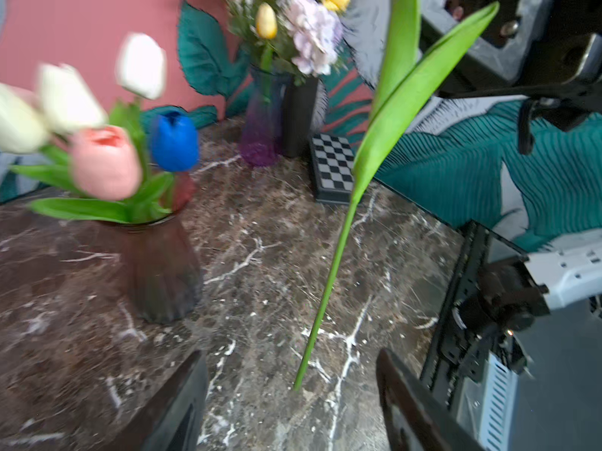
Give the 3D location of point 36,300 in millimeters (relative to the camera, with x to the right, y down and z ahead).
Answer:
(-380, 101, 348)

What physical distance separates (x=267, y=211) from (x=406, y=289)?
1.061 ft

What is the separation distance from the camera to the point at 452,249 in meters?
0.618

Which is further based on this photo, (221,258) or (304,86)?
(304,86)

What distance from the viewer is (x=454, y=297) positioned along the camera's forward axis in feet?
1.725

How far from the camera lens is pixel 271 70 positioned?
1.577ft

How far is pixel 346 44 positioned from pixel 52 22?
2.013ft

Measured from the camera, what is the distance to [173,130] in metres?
0.161

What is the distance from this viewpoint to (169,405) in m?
0.068

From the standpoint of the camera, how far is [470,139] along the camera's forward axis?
61.6 cm

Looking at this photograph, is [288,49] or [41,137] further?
[288,49]

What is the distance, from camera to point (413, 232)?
62.7 cm

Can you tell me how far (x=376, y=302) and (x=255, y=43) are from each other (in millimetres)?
502

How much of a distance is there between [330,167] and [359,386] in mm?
450

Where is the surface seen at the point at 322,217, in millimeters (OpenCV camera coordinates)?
(47, -18, 586)

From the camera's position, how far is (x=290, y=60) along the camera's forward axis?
44.3 centimetres

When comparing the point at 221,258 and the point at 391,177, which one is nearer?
the point at 221,258
